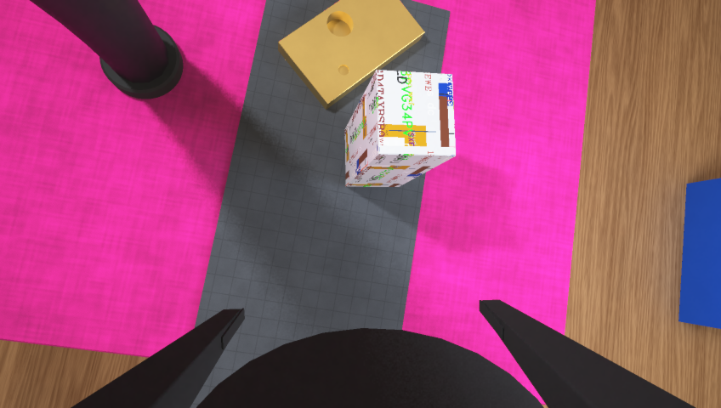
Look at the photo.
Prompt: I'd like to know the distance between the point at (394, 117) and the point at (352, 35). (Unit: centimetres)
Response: 23.7 centimetres.

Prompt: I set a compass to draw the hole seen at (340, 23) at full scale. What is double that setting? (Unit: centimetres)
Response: 3.5 centimetres.

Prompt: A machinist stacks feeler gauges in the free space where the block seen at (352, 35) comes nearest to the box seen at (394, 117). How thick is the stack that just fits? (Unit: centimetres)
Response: 3.6 centimetres.

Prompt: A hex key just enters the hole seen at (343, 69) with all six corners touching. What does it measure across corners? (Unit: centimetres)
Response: 1.5 centimetres.

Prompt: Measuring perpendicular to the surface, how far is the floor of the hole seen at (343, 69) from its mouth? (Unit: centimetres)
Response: 0.5 centimetres.

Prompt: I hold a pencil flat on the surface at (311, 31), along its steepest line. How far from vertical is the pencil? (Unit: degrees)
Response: 90 deg.

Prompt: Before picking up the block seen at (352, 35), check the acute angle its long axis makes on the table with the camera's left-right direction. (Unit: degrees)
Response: 40 deg.

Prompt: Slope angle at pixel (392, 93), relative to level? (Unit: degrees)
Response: 0 deg.

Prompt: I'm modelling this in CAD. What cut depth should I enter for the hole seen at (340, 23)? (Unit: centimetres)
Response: 2.1 centimetres.

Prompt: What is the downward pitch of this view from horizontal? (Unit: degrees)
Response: 78 deg.

